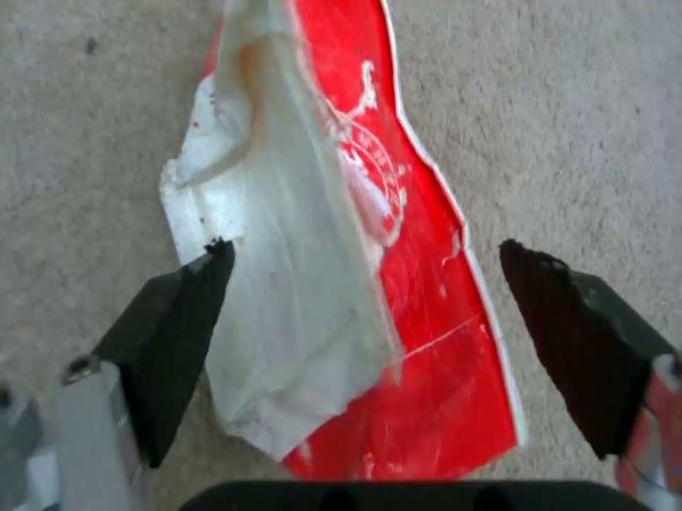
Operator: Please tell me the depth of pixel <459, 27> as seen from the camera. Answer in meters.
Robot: 0.163 metres
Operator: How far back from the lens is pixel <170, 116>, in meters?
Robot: 0.133 metres
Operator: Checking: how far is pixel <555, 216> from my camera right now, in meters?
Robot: 0.176 metres
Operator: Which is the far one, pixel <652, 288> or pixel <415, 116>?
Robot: pixel <652, 288>
